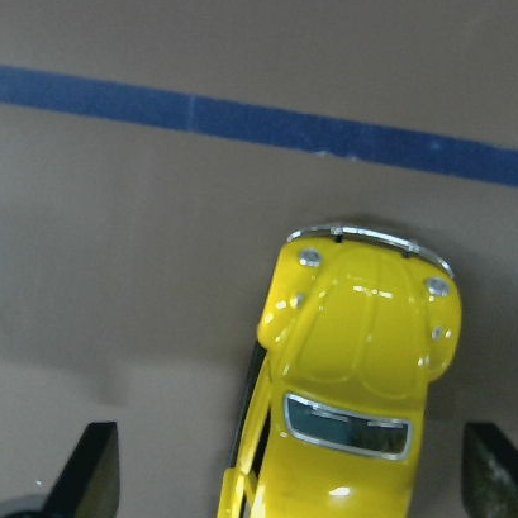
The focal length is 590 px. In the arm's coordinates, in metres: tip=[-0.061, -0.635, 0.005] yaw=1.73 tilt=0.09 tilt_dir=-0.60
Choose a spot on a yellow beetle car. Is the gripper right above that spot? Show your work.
Yellow beetle car: pixel (360, 326)
Going straight down, the gripper lands at: (286, 437)
Offset right in the picture ≈ 0.016 m
Offset up in the picture ≈ 0.040 m
Picture right, in the arm's axes = (cos(yaw), sin(yaw)) = (cos(1.73), sin(1.73)) = (-0.159, 0.987)
Picture up, in the arm's axes = (-sin(yaw), cos(yaw)) = (-0.987, -0.159)
Move = offset right × picture right + offset up × picture up = 0.016 × (-0.159, 0.987) + 0.040 × (-0.987, -0.159) = (-0.042, 0.009) m
New position = tip + move = (-0.061, -0.635) + (-0.042, 0.009) = (-0.103, -0.626) m
Length of the move = √((-0.042)² + 0.009²) = 0.043 m
Lined up (within 0.02 m)? 0.043 ≥ 0.02, so no
